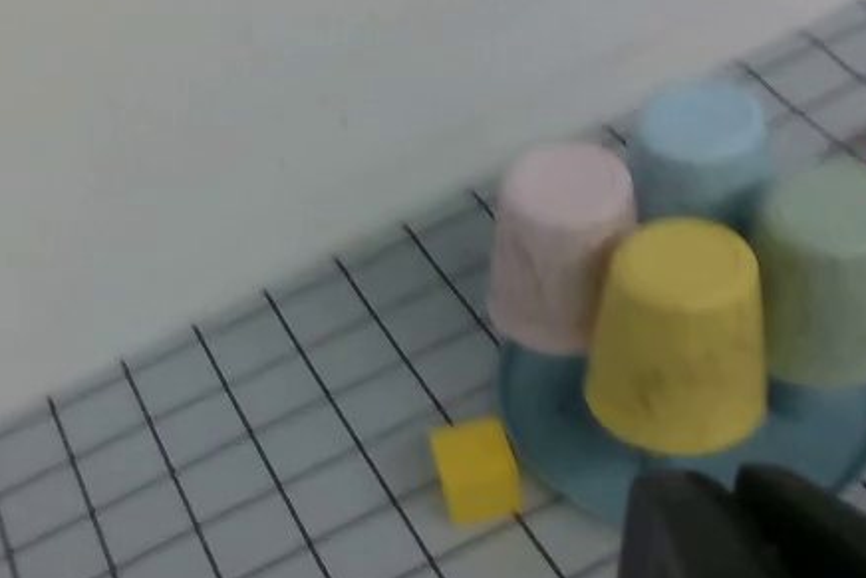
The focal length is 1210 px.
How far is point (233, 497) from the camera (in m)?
0.677
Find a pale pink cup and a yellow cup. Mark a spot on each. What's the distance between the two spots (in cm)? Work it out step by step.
Pale pink cup: pixel (567, 205), depth ~ 56.2 cm
Yellow cup: pixel (678, 386), depth ~ 52.7 cm
Gap across the image ~ 8.9 cm
Depth gap = 56.2 - 52.7 = 3.5 cm
Distance = sqrt(gap across the image**2 + depth gap**2) = sqrt(8.9**2 + 3.5**2) = 9.6 cm
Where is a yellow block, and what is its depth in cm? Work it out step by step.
Location: (475, 459)
Edge pixels: (465, 423), (490, 519)
Apparent size = sqrt((490 - 465)**2 + (519 - 423)**2) = 99 px
Actual size ~ 5.0 cm
Depth = focal length * actual size / apparent size = 1210 * 5.0 / 99 = 61.1 cm
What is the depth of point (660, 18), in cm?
77.2
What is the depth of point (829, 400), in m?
0.627
